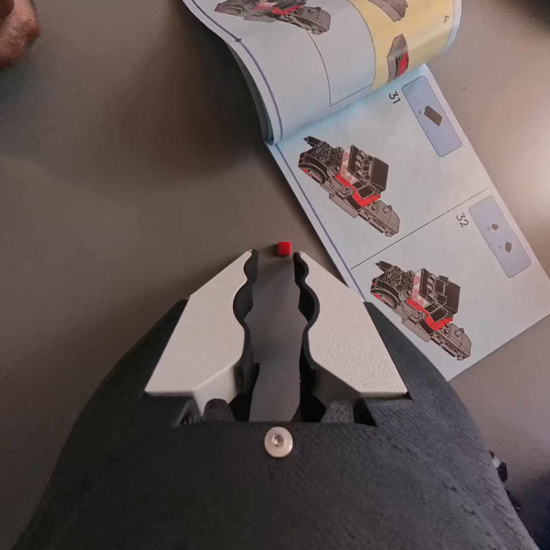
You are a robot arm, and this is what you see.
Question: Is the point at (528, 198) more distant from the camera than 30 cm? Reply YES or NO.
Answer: NO

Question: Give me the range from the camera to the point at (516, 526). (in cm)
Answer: 4.4

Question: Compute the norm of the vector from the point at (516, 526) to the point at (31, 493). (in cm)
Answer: 22.3

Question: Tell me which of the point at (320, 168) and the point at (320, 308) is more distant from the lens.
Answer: point at (320, 168)

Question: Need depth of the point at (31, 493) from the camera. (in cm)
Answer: 14.0

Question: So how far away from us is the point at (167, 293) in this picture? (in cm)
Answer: 15.1

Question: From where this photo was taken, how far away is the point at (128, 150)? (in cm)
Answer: 15.5

